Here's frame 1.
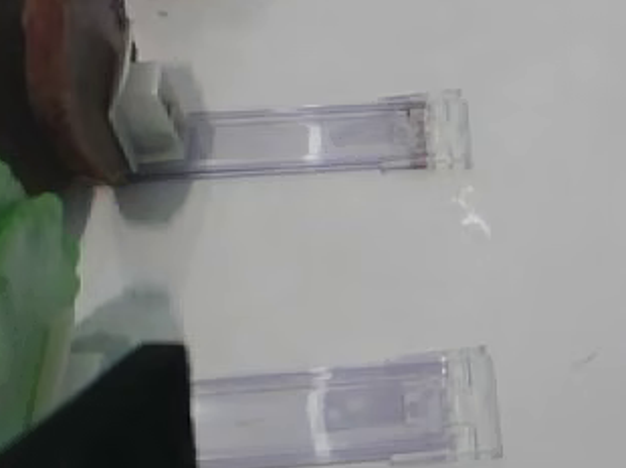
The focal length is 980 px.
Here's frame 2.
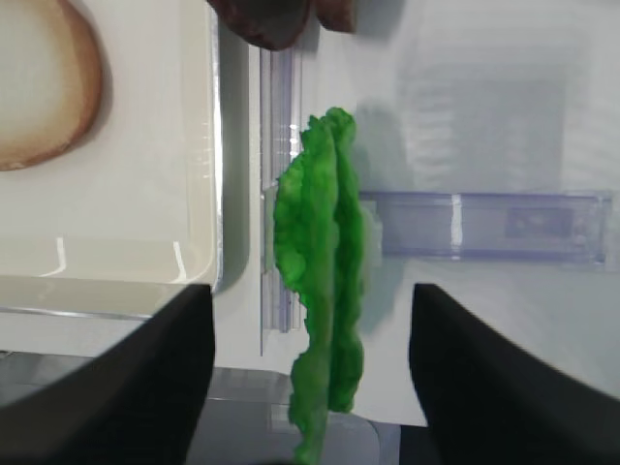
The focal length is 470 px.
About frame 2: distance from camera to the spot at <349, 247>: 14.2 centimeters.
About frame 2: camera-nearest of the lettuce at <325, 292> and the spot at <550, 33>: The lettuce at <325, 292>.
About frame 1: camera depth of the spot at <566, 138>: 40.7 centimeters.
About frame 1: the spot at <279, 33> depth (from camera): 46.1 centimeters.
